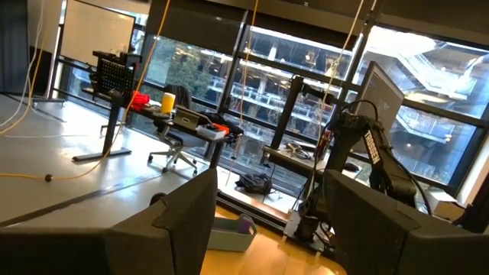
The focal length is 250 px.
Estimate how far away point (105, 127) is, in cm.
363.0
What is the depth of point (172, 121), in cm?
225.3
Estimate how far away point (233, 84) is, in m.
3.710
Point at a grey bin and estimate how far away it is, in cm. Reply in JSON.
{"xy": [228, 240], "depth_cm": 60.6}
